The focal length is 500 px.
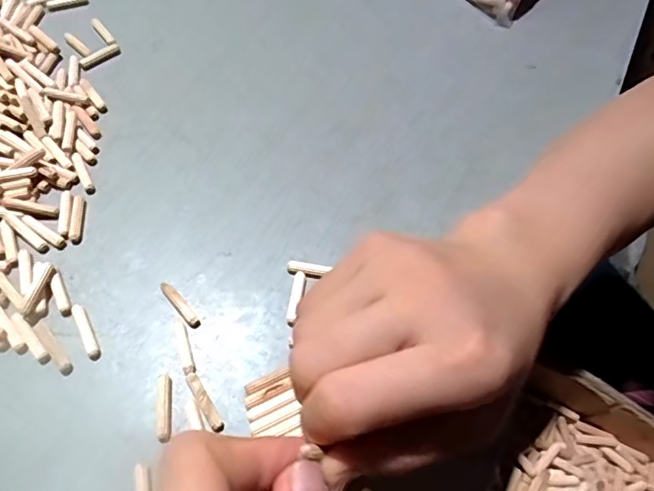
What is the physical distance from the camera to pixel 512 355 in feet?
0.58

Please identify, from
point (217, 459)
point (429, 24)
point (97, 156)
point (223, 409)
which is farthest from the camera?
point (429, 24)

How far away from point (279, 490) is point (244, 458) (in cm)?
1.8

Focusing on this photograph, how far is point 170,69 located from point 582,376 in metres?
0.36

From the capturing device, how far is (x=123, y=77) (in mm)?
338

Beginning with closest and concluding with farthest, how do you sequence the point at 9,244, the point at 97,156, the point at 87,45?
the point at 9,244 → the point at 97,156 → the point at 87,45

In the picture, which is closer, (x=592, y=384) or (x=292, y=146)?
(x=292, y=146)

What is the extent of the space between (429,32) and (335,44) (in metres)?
0.07

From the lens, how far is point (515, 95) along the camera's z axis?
0.37 metres

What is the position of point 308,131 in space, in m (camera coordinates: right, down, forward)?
(-0.013, -0.075, 0.329)

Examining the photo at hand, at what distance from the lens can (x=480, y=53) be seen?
1.237ft

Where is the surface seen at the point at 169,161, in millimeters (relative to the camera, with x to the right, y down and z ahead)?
(-99, -53, 309)

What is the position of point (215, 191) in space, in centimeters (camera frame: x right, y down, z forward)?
(-6.8, -3.3, 30.1)

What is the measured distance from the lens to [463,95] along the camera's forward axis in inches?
14.28

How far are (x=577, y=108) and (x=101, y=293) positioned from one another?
1.108 feet

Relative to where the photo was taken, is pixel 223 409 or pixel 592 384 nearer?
pixel 223 409

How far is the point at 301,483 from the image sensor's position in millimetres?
173

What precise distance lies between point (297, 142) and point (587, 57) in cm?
24.3

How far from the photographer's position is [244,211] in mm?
297

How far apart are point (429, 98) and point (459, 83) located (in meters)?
0.03

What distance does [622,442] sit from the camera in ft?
1.25

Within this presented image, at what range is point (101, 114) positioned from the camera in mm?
320
